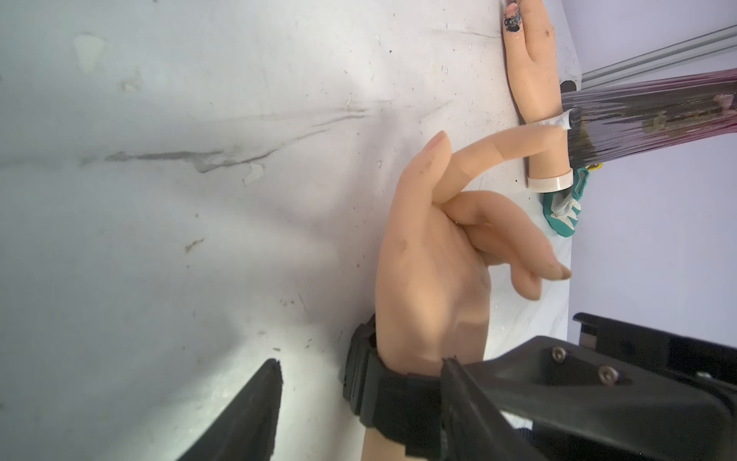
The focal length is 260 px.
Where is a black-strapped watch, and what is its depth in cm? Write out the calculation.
Position in the image: (395, 400)
Opposite edges: (367, 427), (419, 374)
Size in the image = sqrt((419 - 367)**2 + (427 - 374)**2) = 74 px
Physical size ~ 3.0 cm
Depth = focal length * physical size / size in the image = 260 * 3.0 / 74 = 10.5 cm
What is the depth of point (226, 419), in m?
0.07
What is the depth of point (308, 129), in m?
0.13
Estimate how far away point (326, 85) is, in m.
0.13
